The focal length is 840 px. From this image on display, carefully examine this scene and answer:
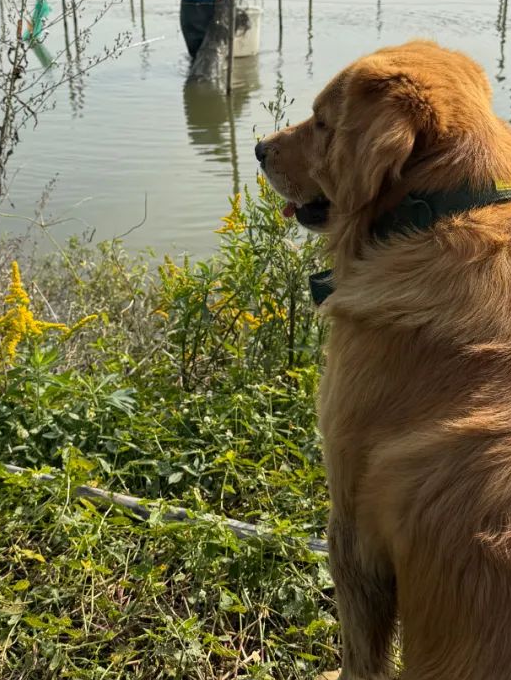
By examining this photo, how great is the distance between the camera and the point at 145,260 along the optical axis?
8.82m

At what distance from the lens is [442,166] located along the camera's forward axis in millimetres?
2054

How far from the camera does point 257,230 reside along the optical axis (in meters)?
4.57

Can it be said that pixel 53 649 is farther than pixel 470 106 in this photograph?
Yes

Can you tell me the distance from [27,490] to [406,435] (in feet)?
6.42

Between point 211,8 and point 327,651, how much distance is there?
15091 mm

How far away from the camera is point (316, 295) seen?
2439 millimetres

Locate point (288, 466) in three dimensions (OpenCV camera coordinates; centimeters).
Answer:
(14, 52, 360)

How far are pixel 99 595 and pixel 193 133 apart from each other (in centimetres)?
1175

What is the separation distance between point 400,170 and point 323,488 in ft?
5.66

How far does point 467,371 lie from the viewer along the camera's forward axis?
5.97ft

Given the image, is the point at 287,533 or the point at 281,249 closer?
the point at 287,533

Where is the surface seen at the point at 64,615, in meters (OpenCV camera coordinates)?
(-0.63, 0.90, 2.91)

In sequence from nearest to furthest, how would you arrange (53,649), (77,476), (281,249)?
(53,649) → (77,476) → (281,249)

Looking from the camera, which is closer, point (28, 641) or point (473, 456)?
point (473, 456)

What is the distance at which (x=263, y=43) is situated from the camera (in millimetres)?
19335

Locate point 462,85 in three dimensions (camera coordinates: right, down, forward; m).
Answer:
(0.55, -0.68, 2.19)

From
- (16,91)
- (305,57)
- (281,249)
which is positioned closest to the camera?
(281,249)

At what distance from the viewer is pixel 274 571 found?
121 inches

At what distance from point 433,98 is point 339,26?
63.4ft

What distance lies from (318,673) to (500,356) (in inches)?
57.4

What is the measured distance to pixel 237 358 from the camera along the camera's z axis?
4497 mm

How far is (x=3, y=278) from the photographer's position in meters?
7.13
